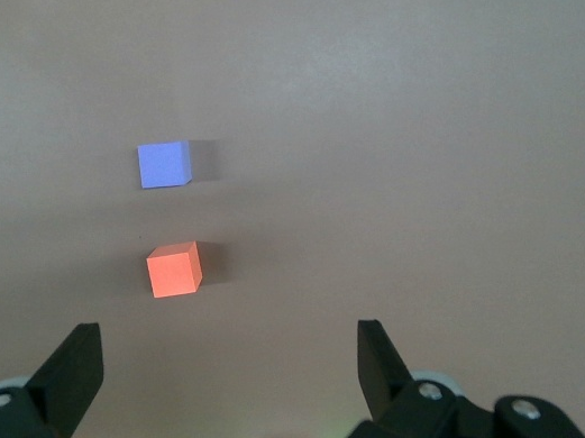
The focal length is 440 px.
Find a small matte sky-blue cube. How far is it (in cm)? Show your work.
Pixel: (164, 163)
Edge pixels: (139, 167), (189, 162)
Span in pixels = sqrt((189 - 139)^2 + (167 - 162)^2) = 50 px
Actual span: about 7.0 cm
Distance = focal length * actual span / span in pixels = 440 * 7.0 / 50 = 61.6 cm
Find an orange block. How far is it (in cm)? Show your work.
Pixel: (174, 266)
Edge pixels: (150, 273), (198, 266)
Span in pixels = sqrt((198 - 150)^2 + (273 - 266)^2) = 49 px
Actual span: about 7.0 cm
Distance = focal length * actual span / span in pixels = 440 * 7.0 / 49 = 62.9 cm
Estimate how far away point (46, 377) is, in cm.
12.0
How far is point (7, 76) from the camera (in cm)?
66.1
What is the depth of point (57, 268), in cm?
69.8
